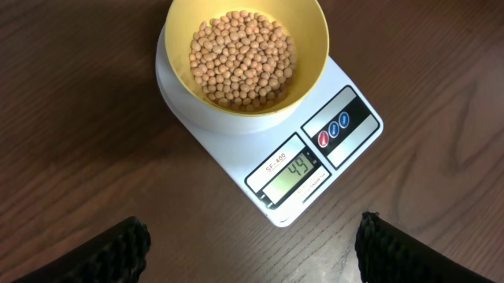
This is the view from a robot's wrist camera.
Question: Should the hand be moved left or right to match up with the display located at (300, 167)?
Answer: Right

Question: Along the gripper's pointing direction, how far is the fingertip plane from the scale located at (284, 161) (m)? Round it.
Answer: Around 0.14 metres

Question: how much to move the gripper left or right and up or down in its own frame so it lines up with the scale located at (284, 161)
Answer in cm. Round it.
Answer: Right by 3 centimetres / down by 5 centimetres

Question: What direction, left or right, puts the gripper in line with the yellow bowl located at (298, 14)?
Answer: Right

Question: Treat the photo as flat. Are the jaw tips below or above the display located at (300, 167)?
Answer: Below

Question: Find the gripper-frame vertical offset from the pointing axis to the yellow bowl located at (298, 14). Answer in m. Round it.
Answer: Up by 0.07 metres

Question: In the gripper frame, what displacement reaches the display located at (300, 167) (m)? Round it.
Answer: Right by 0.04 metres / down by 0.06 metres / forward by 0.14 metres

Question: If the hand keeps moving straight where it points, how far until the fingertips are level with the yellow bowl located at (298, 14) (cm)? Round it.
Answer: Around 16 centimetres

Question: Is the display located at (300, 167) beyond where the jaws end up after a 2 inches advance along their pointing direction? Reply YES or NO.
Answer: YES

